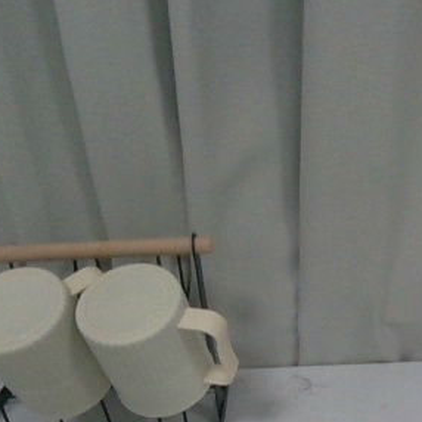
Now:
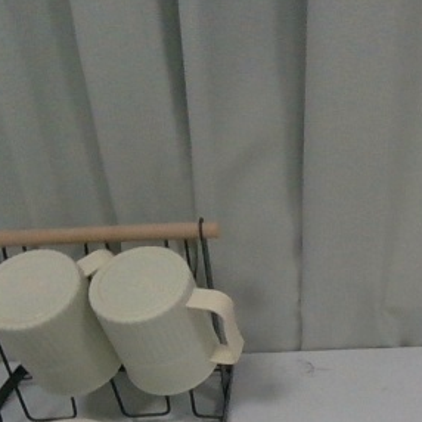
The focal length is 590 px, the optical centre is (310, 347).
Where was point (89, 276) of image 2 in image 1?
[76, 295]
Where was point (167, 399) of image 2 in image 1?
[159, 420]
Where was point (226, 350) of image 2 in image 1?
[220, 370]
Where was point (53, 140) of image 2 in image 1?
[40, 153]
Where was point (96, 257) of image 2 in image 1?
[85, 274]
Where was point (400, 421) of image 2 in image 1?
out of view
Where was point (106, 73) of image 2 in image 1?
[94, 82]
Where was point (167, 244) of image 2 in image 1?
[159, 260]
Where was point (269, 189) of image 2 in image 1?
[264, 202]
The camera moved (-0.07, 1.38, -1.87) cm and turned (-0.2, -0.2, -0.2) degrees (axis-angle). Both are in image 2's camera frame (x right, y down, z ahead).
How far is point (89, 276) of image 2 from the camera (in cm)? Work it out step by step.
Same point in image 1: (76, 295)
Lens distortion: small
Corrected for the turn = (76, 295) rotated by (0.2, 0.2, 0.2) degrees = (78, 292)
Shift in y = 292 - 276 = 16 px
Pixels from centre = 292 - 347 = -55 px
Depth = (focal length · move down - pixels from centre · move ahead) / shift = (590 · 1.38 - (-55) · (-1.87)) / 16 = (814.2 - 102.85) / 16 = 711.35 / 16 = 44.5 cm
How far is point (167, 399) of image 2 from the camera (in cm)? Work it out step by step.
Same point in image 1: (159, 420)
Lens distortion: small
Corrected for the turn = (159, 420) rotated by (0.2, 0.2, 0.2) degrees = (161, 417)
Shift in y = 417 - 399 = 18 px
Pixels from centre = 417 - 347 = 70 px
Depth = (focal length · move down - pixels from centre · move ahead) / shift = (590 · 1.38 - 70 · (-1.87)) / 18 = (814.2 - (-130.9)) / 18 = 945.1 / 18 = 52.5 cm
